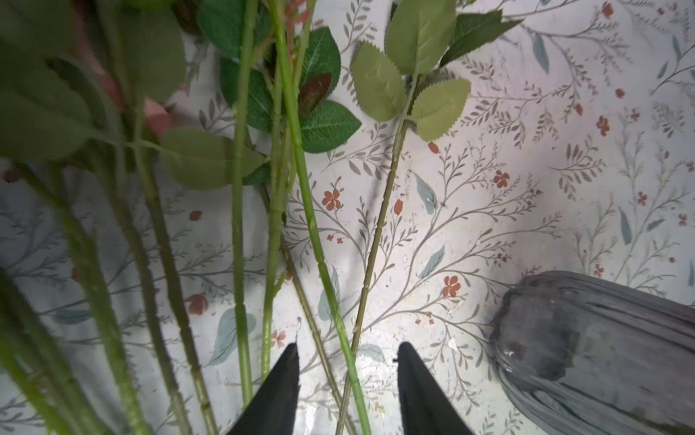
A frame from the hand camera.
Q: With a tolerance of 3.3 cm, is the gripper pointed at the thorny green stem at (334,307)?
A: yes
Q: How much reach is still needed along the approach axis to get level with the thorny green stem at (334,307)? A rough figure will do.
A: roughly 4 cm
